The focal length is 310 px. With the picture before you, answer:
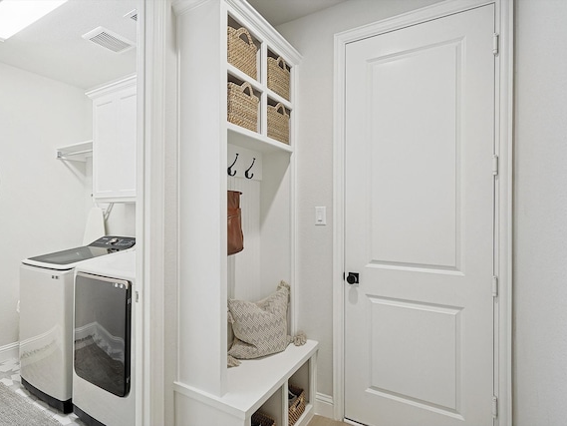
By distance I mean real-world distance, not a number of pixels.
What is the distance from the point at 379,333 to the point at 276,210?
0.98 metres

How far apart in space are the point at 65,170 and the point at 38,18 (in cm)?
153

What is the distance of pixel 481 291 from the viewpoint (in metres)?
1.50

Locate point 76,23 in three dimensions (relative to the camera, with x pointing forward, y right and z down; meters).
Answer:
(2.10, -1.39, -1.27)

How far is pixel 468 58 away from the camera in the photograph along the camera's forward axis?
152cm

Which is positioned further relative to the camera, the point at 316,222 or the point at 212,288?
the point at 316,222

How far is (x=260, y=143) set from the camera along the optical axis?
176 cm

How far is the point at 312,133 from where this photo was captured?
1967 millimetres

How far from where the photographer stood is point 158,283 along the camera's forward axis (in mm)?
1440

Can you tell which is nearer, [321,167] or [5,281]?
[321,167]

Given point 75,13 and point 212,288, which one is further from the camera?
point 75,13

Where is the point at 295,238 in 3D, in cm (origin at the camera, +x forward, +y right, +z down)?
(200, 8, 17)

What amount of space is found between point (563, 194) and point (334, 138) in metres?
1.23

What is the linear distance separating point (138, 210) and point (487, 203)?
1681 mm

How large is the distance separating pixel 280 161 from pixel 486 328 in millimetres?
1482

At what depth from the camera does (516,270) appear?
1.39 metres

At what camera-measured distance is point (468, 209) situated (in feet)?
5.01

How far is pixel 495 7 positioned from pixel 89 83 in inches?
137

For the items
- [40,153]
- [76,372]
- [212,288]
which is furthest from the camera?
[40,153]

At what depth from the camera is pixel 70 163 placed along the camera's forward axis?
3.22m

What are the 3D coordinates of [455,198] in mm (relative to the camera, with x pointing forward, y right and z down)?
(1560, 890, -77)

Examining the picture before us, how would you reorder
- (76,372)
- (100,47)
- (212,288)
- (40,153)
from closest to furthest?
1. (212,288)
2. (76,372)
3. (100,47)
4. (40,153)

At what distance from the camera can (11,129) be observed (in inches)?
111
